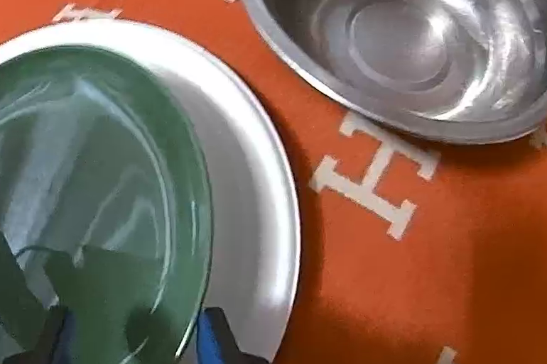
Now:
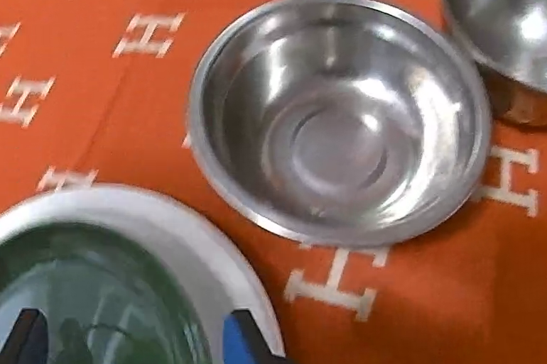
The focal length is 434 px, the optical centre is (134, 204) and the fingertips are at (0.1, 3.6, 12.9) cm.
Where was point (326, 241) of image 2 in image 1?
[375, 119]
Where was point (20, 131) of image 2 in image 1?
out of view
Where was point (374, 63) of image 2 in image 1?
out of view
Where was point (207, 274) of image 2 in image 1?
[228, 137]
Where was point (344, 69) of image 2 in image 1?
out of view
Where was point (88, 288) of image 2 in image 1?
[83, 124]
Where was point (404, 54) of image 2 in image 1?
out of view
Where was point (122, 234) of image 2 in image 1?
[130, 64]
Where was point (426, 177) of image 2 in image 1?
[492, 92]
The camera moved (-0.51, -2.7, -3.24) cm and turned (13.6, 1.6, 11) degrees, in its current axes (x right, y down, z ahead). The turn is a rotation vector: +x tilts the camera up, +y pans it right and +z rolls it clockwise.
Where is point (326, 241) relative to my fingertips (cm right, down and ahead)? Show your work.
In image 1: (375, 119)
Lens distortion: too large to triangulate
Estimated depth ≈ 15.6 cm
Right of the camera ≈ 7.4 cm
Down from the camera ≈ 1.4 cm
Offset = (right, down, depth) - fingertips = (7.4, 1.4, 15.6) - (0.1, 3.6, 12.9) = (7.3, -2.2, 2.7) cm
Between the fingers? no
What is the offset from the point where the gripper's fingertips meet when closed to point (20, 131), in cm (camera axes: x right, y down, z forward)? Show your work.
In image 1: out of view, so can't triangulate
Estimated depth ≈ 31.8 cm
Right of the camera ≈ -8.7 cm
Down from the camera ≈ -5.5 cm
Offset = (right, down, depth) - fingertips = (-8.7, -5.5, 31.8) - (0.1, 3.6, 12.9) = (-8.8, -9.1, 18.9) cm
Between the fingers? no
